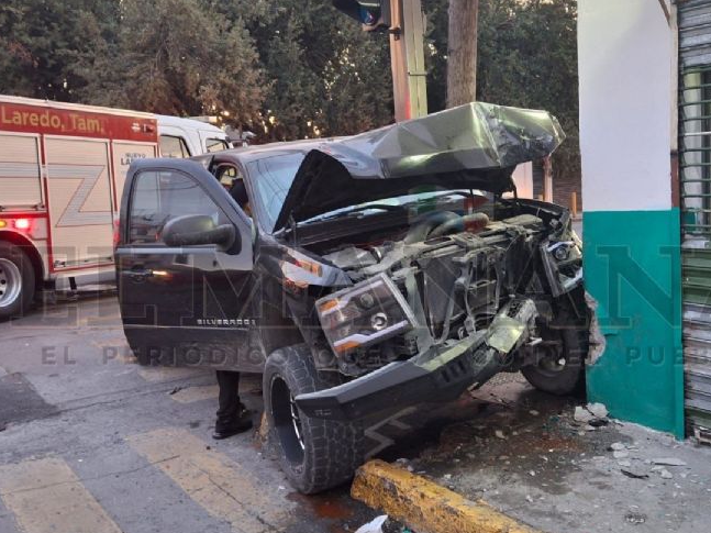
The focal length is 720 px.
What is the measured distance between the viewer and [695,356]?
13.3ft

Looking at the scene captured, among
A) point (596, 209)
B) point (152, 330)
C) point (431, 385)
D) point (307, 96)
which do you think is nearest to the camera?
point (431, 385)

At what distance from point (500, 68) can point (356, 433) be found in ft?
57.3

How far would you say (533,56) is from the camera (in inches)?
815

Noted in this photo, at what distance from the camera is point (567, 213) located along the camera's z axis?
17.2 feet

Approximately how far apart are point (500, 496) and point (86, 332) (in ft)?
22.9

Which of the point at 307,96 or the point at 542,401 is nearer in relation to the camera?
the point at 542,401

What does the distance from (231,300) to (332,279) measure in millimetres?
1408

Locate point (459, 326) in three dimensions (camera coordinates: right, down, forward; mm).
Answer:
(607, 351, 4130)

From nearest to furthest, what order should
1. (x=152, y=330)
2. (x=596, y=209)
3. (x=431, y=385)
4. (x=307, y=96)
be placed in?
(x=431, y=385), (x=596, y=209), (x=152, y=330), (x=307, y=96)

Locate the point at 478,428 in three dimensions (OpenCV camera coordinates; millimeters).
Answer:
(835, 1095, 4811)

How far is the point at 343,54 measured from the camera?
18.1m

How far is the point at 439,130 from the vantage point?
4.14 meters

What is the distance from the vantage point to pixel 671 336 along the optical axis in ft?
13.6

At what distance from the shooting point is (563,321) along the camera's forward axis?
15.9 feet

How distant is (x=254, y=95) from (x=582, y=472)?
43.4 ft

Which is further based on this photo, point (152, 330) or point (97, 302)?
point (97, 302)

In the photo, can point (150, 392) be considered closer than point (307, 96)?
Yes

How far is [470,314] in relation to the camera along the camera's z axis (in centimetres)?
415

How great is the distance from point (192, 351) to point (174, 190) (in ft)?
4.15

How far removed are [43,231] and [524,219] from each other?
26.4ft

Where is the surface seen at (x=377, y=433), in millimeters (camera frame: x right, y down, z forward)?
(154, 1149, 4925)

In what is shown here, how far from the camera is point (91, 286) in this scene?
11895mm
